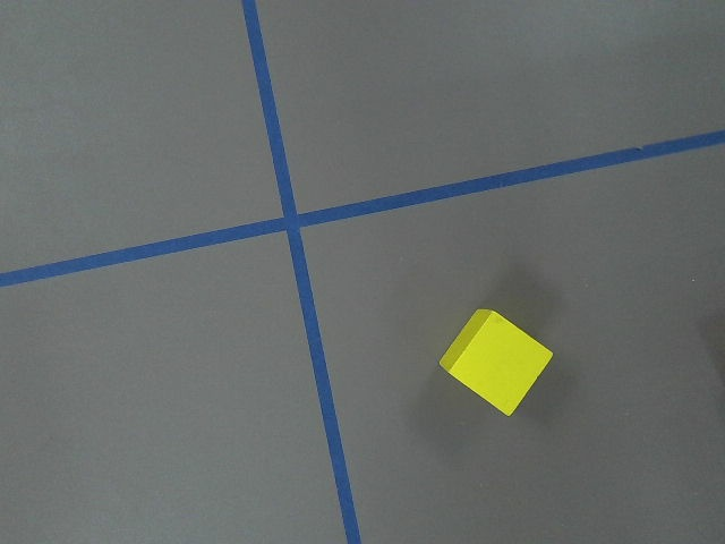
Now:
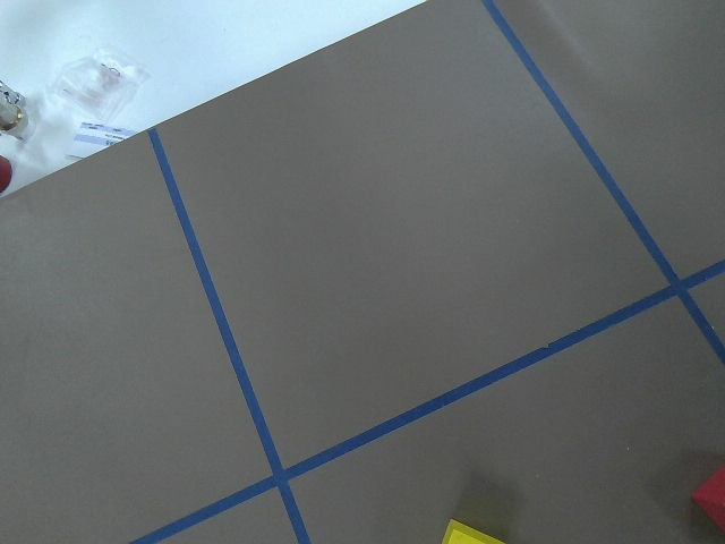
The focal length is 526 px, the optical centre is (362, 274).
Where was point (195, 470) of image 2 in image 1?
[190, 191]
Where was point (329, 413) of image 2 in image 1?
[365, 163]
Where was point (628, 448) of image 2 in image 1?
[692, 279]
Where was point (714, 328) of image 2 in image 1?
out of view
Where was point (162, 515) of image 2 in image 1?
[142, 232]
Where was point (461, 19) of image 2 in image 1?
out of view
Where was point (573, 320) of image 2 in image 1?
[680, 125]
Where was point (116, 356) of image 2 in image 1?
[107, 31]
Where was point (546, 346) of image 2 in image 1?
[639, 147]
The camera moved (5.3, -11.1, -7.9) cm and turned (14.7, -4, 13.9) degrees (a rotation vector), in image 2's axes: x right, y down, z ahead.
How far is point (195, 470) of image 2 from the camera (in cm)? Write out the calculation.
In image 1: (190, 191)
Lens distortion: small
With the camera's turn undone = (190, 191) rotated by (-14.7, 4, -13.9) degrees = (231, 364)
Parallax in y = 364 - 470 = -106 px
Pixels from centre = 364 - 274 = 90 px
Depth = (focal length · move down - pixels from centre · move ahead) / parallax = (526 · (-11.1) - 90 · (-7.9)) / (-106) = (-5838.6 - (-711)) / (-106) = -5127.6 / (-106) = 48.4 cm
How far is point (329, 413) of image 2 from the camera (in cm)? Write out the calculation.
In image 1: (365, 163)
Lens distortion: small
With the camera's turn undone = (365, 163) rotated by (-14.7, 4, -13.9) degrees = (391, 296)
Parallax in y = 296 - 413 = -117 px
Pixels from centre = 296 - 274 = 22 px
Depth = (focal length · move down - pixels from centre · move ahead) / parallax = (526 · (-11.1) - 22 · (-7.9)) / (-117) = (-5838.6 - (-173.8)) / (-117) = -5664.8 / (-117) = 48.4 cm
